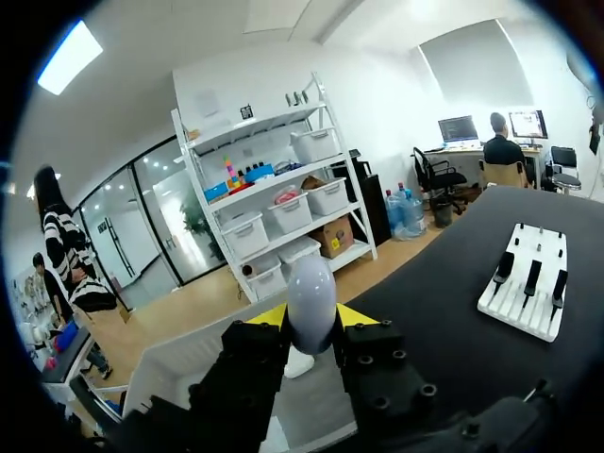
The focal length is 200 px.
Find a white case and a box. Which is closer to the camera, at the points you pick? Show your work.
White case: pixel (327, 198), depth ~ 148.1 cm
Box: pixel (334, 236), depth ~ 171.6 cm
Compare the depths: 148.1 < 171.6
Closer to the camera: white case
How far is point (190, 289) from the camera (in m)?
2.478
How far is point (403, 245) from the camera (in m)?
1.799
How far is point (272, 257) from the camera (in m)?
1.598
